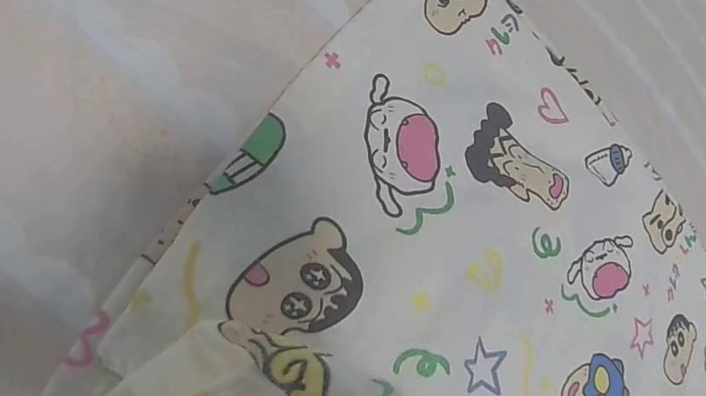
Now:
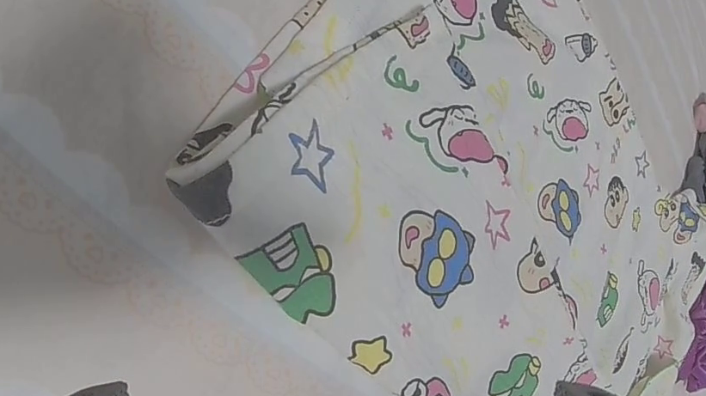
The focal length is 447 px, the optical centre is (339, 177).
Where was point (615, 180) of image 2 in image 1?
[676, 321]
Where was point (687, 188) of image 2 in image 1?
out of view
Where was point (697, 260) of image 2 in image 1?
out of view
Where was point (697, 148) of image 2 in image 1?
out of view
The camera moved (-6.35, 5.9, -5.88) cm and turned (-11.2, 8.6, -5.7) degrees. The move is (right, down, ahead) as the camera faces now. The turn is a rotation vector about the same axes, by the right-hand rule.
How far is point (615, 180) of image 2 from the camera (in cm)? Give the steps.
In image 1: (676, 321)
Lens distortion: too large to triangulate
Depth ≈ 34.8 cm
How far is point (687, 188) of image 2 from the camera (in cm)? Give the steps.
In image 1: out of view, so can't triangulate
Depth ≈ 45.2 cm
